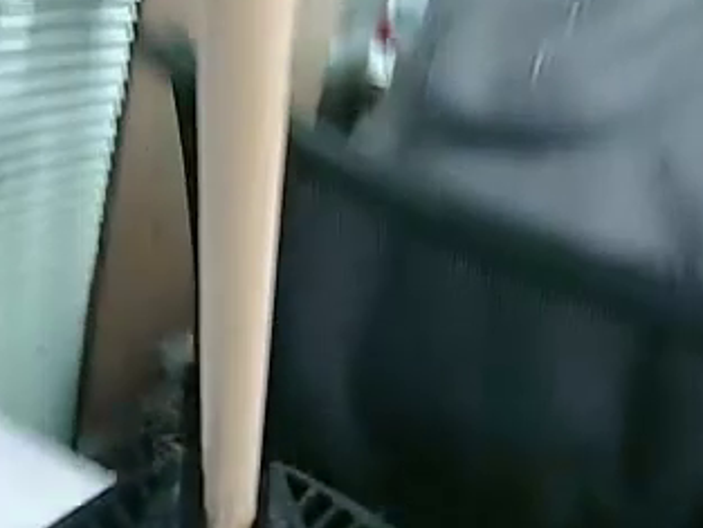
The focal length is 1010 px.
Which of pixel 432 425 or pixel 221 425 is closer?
pixel 221 425

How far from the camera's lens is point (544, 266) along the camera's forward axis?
1.938 feet

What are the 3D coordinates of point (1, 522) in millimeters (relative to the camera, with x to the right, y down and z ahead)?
(-161, 119, 452)

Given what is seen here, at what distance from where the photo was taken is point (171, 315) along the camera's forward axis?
120.9 centimetres

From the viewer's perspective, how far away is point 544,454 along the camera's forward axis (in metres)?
0.654

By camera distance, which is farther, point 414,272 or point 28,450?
point 414,272

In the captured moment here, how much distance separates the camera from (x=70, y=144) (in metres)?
1.105

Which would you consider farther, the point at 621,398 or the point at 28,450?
the point at 621,398

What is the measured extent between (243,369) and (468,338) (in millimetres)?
535

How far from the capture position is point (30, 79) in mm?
1030

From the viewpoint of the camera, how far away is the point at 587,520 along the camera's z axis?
2.174 feet

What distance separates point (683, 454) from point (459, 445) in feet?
0.463

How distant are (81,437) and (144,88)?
0.454 m

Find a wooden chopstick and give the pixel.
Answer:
(241, 212)

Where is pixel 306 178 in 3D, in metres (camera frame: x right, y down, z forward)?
(-0.029, -0.054, 0.650)

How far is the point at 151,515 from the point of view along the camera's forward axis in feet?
0.367

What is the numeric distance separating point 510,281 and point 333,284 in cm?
12.1

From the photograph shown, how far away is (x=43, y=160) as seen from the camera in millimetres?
1081
